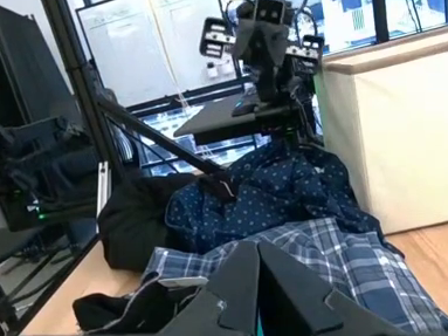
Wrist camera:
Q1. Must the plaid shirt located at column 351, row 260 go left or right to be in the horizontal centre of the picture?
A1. Left

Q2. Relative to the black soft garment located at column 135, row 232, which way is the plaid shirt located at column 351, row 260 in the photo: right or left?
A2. Right

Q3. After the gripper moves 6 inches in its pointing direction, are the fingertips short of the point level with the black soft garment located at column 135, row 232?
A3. Yes

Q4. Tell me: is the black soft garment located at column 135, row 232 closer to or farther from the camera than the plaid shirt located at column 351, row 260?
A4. Farther

